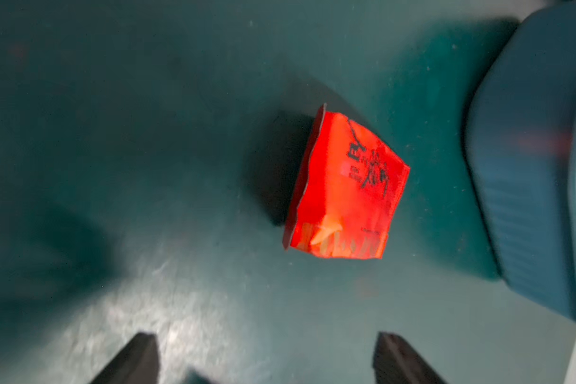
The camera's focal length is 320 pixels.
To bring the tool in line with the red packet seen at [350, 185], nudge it right.
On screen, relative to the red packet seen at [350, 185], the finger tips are lower.
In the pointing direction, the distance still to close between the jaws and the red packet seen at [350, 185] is 57 mm.
